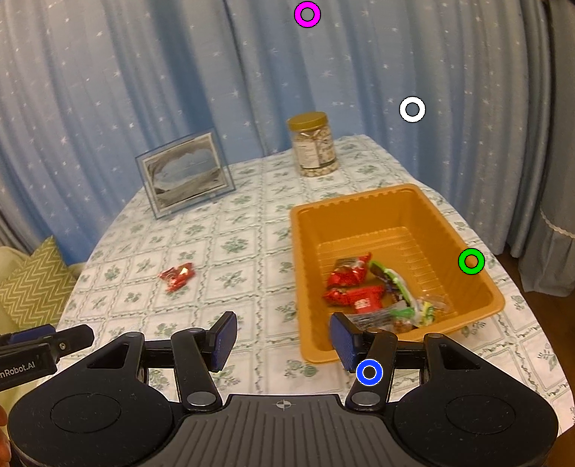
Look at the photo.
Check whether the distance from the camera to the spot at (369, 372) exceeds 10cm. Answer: No
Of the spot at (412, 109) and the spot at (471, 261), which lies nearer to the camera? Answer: spot at (471, 261)
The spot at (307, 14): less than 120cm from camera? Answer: Yes
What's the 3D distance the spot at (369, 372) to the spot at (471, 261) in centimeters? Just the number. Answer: 27.3
